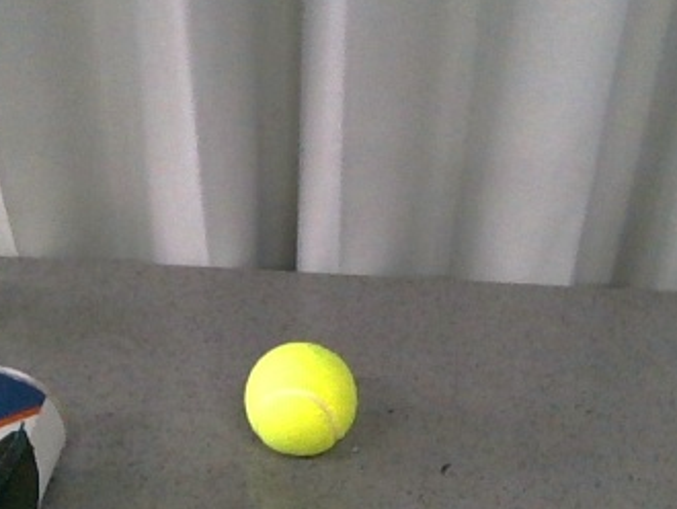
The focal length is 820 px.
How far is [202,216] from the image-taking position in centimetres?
66.7

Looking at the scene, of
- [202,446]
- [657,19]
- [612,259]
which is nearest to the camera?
[202,446]

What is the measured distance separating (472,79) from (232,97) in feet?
0.603

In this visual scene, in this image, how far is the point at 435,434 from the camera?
51.9 cm

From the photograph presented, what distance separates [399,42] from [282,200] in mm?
169

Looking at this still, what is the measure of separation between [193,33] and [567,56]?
0.884 feet

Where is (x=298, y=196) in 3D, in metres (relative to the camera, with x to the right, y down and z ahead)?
(-0.034, -0.049, 0.690)

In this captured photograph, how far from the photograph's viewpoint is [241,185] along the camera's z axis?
2.191 feet

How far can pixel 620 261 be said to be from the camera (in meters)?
0.732

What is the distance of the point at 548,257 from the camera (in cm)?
68.6

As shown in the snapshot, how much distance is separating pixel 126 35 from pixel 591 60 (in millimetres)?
342

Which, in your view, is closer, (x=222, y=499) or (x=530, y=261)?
(x=222, y=499)

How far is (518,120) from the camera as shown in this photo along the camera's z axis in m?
0.635

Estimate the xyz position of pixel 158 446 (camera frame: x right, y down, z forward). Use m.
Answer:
(-0.111, 0.119, 0.497)

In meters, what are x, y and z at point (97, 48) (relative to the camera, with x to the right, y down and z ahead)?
(-0.186, -0.159, 0.626)

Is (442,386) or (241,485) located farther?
(442,386)

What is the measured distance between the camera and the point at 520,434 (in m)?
0.523

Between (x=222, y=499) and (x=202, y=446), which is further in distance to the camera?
(x=202, y=446)

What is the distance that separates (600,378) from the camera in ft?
1.900

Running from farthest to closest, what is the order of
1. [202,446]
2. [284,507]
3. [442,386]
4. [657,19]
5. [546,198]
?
[546,198]
[657,19]
[442,386]
[202,446]
[284,507]

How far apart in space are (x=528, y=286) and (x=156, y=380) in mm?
318

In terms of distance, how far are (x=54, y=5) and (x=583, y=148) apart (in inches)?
16.26

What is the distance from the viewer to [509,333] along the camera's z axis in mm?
626
